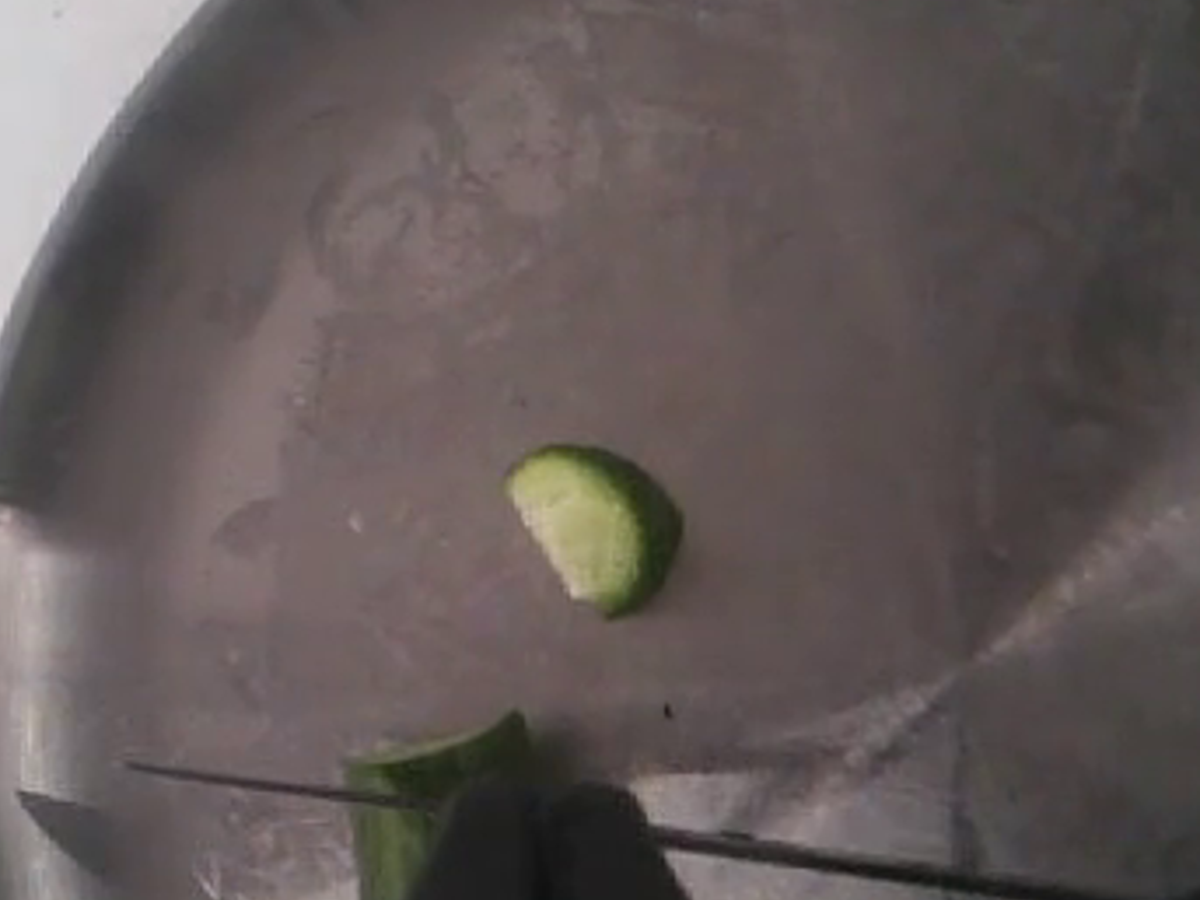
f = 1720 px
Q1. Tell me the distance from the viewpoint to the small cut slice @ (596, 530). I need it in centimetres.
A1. approximately 21.8 cm

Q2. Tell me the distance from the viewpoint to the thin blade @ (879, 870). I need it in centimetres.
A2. approximately 21.0 cm

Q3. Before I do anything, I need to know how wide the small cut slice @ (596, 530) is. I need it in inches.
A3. approximately 0.7 in

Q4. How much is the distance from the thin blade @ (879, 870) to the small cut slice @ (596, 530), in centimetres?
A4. approximately 5.4 cm

